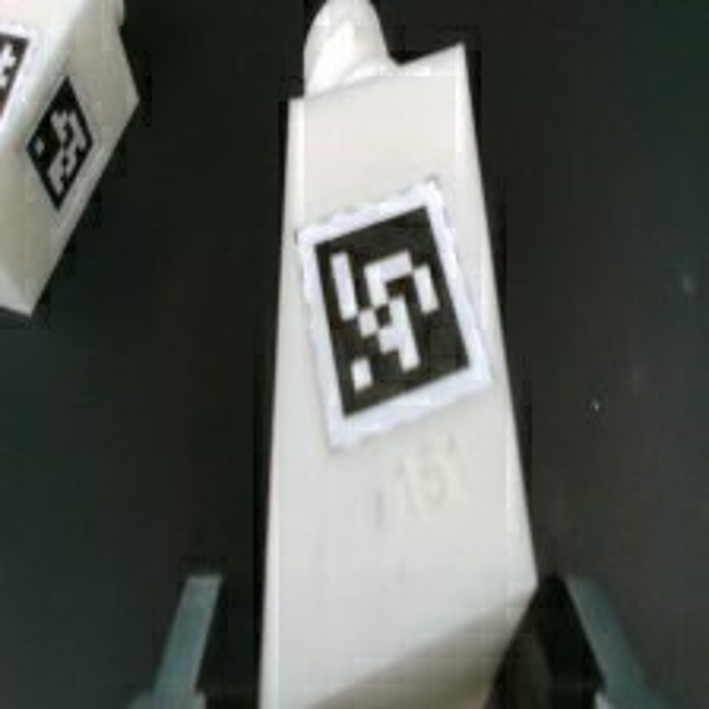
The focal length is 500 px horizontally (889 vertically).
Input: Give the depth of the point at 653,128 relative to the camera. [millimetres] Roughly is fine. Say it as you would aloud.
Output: Two hundred millimetres
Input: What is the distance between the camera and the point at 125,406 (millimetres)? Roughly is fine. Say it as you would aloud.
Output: One hundred sixty-six millimetres
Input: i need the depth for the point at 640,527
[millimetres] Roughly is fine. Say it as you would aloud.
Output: One hundred fifty-six millimetres
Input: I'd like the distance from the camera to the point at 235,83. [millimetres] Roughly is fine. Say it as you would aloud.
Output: Two hundred four millimetres
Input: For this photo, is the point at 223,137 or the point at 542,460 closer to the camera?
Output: The point at 542,460
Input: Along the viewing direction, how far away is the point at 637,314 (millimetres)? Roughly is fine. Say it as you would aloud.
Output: One hundred seventy-seven millimetres
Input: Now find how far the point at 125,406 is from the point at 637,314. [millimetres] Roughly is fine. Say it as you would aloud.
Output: One hundred seventy-seven millimetres
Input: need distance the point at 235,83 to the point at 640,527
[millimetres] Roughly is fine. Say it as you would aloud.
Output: One hundred seventy-two millimetres
